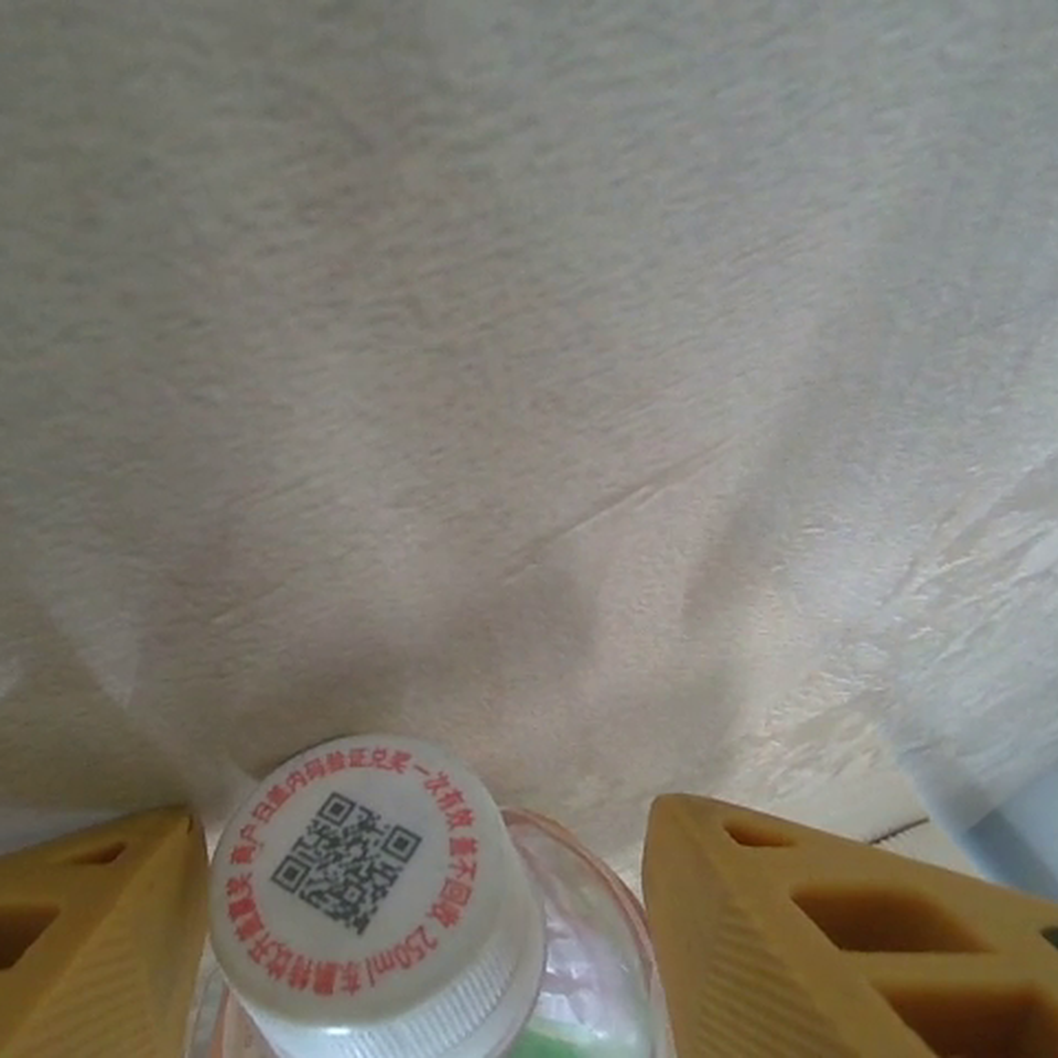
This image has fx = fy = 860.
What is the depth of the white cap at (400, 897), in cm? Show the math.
True size ~ 3.1 cm
Edges: (210, 897), (536, 897)
Size in the image = 536 - 210 = 326 px
Distance from the camera = focal length * true size / size in the image = 860 * 3.1 / 326 = 8.2 cm
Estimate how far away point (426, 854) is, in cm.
7.8
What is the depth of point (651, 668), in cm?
11.4
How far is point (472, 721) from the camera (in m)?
0.10
